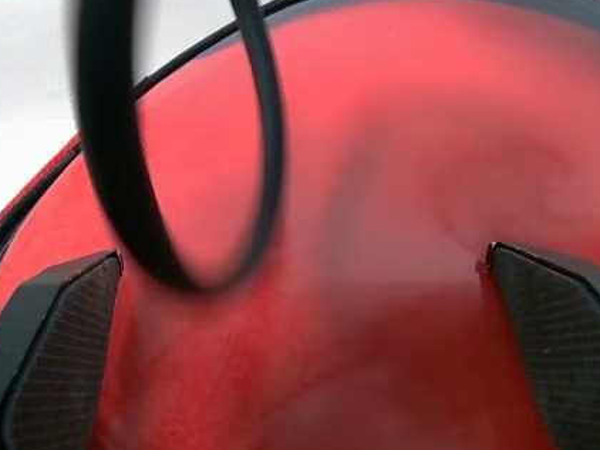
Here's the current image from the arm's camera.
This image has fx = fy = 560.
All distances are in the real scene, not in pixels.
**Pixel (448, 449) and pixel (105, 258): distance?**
Looks like 6.3 centimeters.

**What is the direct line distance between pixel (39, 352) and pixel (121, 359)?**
Around 3.6 centimeters.

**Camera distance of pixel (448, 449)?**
Maybe 9.2 centimeters.

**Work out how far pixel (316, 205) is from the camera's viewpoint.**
It's 11.0 centimeters away.

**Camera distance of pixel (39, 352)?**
Roughly 6.5 centimeters from the viewpoint.

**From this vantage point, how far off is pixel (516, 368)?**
About 9.8 centimeters.

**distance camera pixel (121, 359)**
Approximately 10.0 centimeters.

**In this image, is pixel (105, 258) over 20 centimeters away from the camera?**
No.

